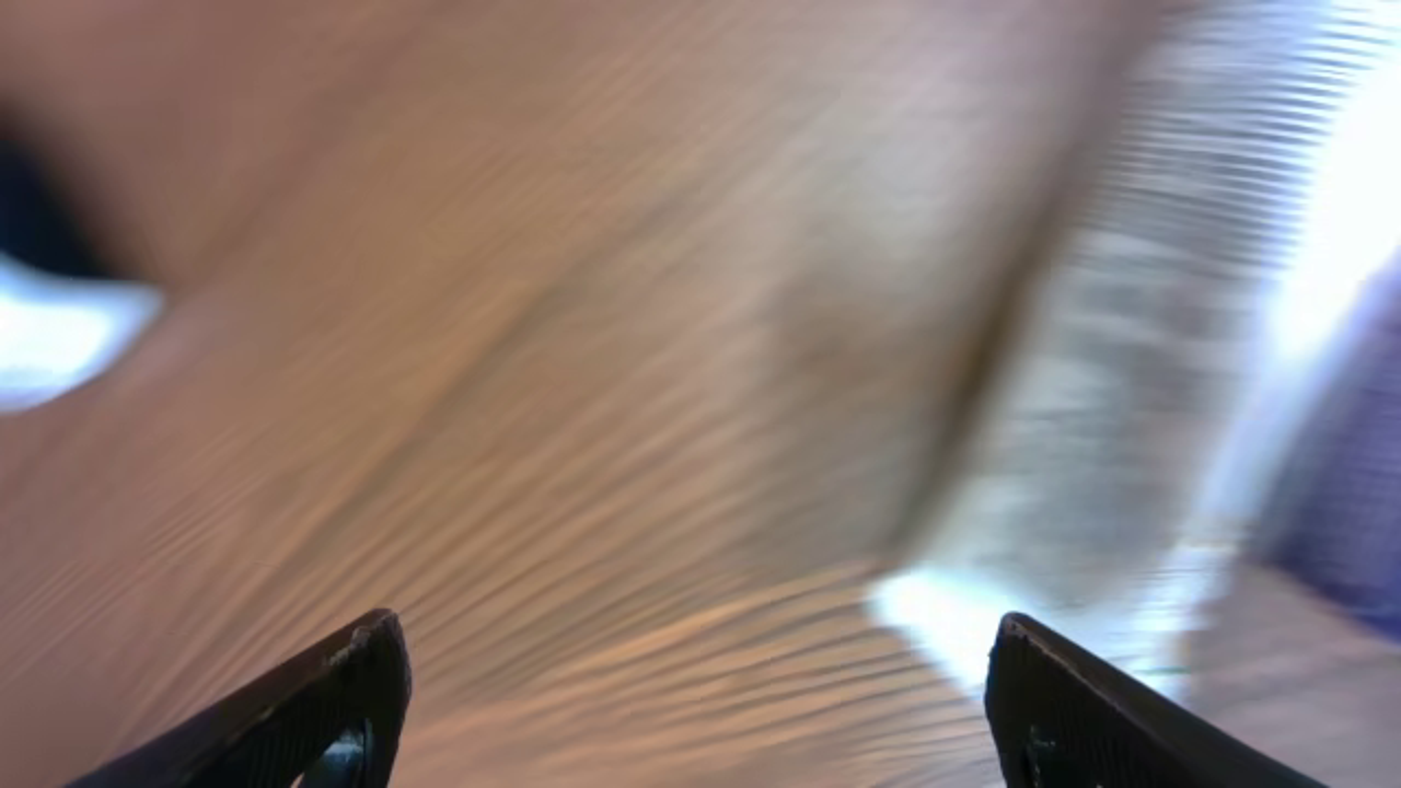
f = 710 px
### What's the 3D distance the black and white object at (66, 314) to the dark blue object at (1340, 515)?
42.7 centimeters

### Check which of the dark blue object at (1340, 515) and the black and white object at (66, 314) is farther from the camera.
the black and white object

